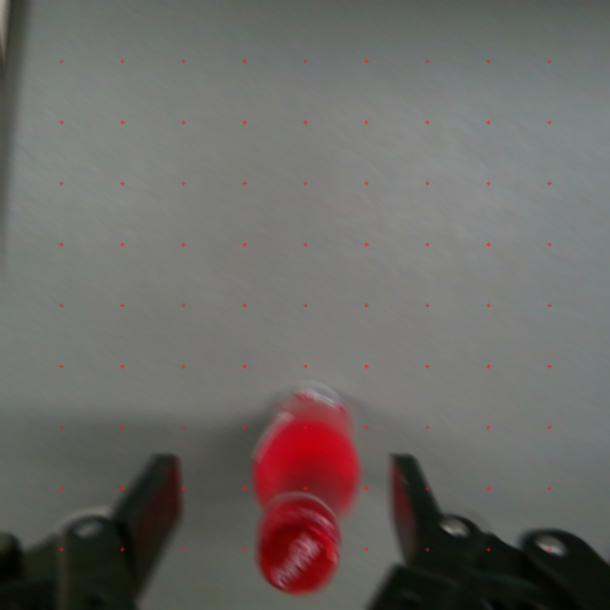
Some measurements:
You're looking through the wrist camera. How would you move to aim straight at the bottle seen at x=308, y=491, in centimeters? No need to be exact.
right: 1, then down: 2

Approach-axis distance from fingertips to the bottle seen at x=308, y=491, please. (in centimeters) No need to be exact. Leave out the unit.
3

